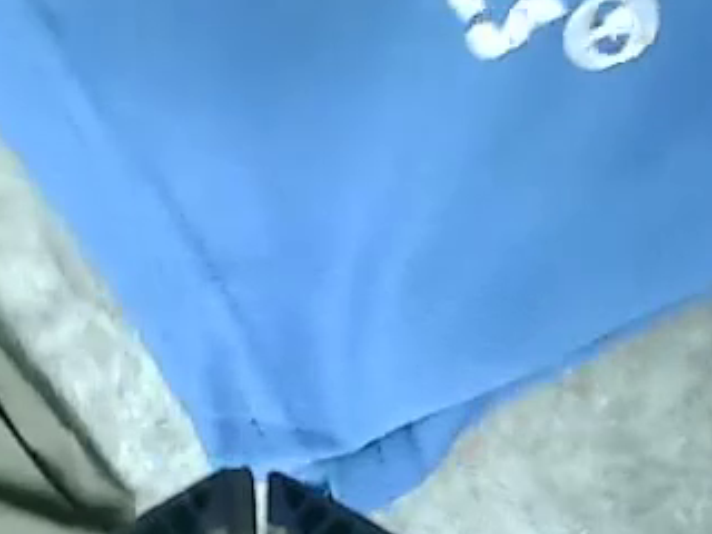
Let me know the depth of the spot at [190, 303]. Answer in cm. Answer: 19.2 centimetres
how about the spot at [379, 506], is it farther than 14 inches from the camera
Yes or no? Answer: No
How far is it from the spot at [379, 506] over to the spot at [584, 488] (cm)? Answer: 4.6 centimetres
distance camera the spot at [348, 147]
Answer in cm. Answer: 18.6 centimetres
